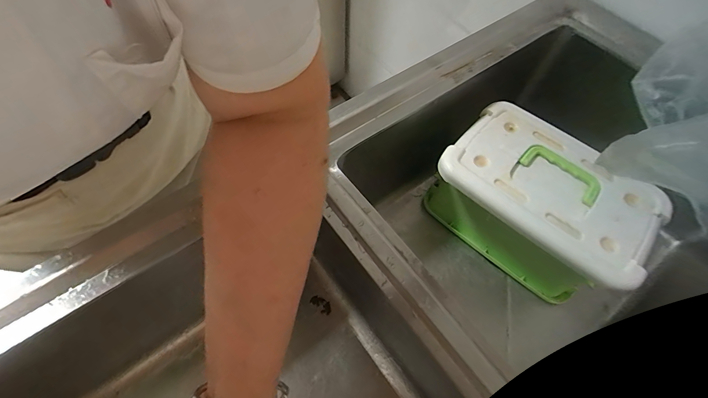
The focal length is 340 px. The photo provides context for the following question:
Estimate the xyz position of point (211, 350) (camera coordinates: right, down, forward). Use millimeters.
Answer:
(-100, 107, 236)

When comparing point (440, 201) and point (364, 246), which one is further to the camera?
point (440, 201)

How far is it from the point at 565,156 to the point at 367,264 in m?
0.34

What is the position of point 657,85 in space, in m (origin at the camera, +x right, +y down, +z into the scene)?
(0.235, -0.088, 0.260)

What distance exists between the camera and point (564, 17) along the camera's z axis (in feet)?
1.71

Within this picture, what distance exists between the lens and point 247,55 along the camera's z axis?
190 millimetres

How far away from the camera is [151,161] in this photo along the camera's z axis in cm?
34.5

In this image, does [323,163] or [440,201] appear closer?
[323,163]

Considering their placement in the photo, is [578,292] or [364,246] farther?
[578,292]

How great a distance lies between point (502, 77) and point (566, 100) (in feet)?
0.36

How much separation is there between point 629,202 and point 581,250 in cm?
11.5

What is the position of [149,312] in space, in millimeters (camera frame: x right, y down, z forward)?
(-303, 168, 498)

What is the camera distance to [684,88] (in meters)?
0.24

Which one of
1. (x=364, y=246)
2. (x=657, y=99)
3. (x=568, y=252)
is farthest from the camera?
(x=568, y=252)

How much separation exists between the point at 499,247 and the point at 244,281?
1.443ft

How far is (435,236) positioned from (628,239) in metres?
0.27

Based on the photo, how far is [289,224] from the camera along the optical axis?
235mm

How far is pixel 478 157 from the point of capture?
47.7 centimetres

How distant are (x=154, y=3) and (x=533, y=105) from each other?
0.59 metres

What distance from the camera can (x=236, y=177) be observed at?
226 mm

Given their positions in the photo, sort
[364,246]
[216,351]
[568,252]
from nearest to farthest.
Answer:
[216,351] → [364,246] → [568,252]

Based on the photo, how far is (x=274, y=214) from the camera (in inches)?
8.91

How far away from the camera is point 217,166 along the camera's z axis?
0.23m
